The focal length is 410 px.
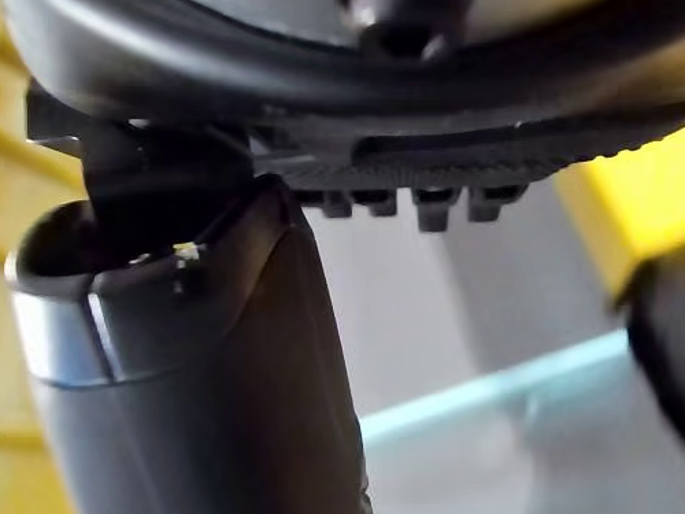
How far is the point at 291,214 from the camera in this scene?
2.84 inches

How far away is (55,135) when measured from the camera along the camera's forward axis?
6.5 cm

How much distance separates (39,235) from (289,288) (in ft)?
0.125

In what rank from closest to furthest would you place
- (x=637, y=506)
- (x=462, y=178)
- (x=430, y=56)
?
(x=430, y=56) < (x=462, y=178) < (x=637, y=506)

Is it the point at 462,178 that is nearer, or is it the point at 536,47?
the point at 536,47

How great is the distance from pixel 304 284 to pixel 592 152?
0.054m

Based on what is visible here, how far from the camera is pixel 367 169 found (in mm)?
73

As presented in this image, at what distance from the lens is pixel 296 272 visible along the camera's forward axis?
7.3 centimetres

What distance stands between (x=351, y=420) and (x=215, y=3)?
3.03 inches

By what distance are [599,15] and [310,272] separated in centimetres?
5.7

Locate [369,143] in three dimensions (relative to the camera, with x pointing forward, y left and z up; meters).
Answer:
(0.066, -0.004, 0.018)

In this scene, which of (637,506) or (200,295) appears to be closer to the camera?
(200,295)

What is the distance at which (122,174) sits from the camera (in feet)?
0.213

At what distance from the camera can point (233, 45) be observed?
0.049 m

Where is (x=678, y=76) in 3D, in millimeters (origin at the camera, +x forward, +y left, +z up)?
(52, -45, 24)

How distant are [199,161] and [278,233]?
0.016 m

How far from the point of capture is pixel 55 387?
0.058 meters

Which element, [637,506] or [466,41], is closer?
[466,41]

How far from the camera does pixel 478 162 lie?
0.241 feet

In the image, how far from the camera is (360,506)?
9.2 cm

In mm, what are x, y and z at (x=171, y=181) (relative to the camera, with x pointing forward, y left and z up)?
(65, 26, 12)

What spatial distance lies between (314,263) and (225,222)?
23 mm

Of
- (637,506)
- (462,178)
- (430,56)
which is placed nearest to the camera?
(430,56)
